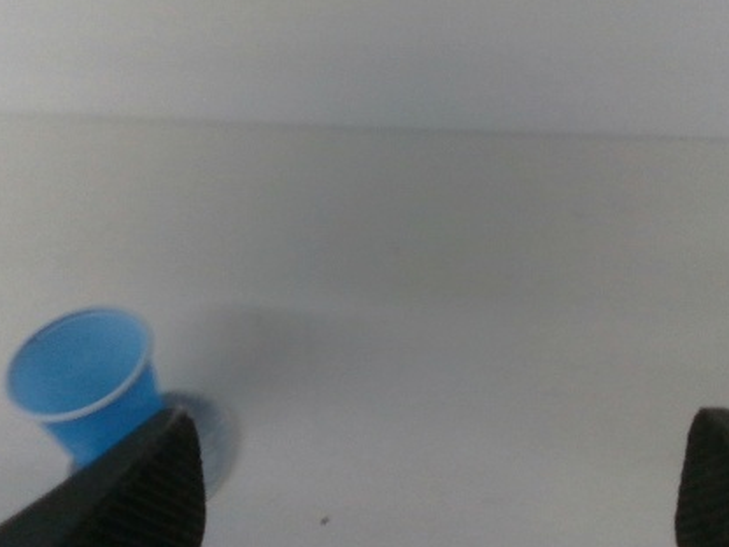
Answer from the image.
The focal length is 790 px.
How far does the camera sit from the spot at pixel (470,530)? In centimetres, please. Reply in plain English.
It's 39 centimetres away.
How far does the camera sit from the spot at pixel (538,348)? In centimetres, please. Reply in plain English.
It's 47 centimetres away.
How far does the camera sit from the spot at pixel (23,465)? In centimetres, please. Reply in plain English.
It's 46 centimetres away.
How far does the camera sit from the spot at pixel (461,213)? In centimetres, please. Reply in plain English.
It's 58 centimetres away.
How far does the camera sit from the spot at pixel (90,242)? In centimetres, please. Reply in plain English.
It's 61 centimetres away.
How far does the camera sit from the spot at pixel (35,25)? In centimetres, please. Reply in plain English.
It's 67 centimetres away.
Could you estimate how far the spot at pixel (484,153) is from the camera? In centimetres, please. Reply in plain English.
The camera is 63 centimetres from the spot at pixel (484,153).
